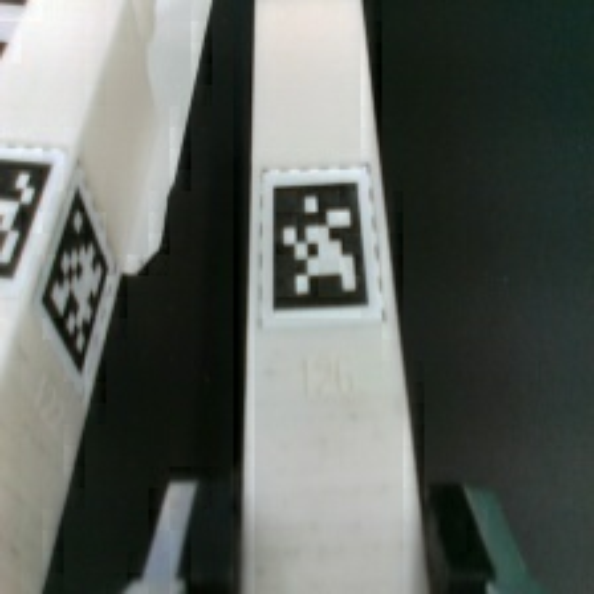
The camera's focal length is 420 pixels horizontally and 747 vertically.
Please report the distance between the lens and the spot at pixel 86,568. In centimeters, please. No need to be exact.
Somewhere near 10 centimeters.
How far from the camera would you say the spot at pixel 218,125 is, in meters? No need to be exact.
Looks like 0.15 meters.
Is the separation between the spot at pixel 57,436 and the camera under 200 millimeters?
yes
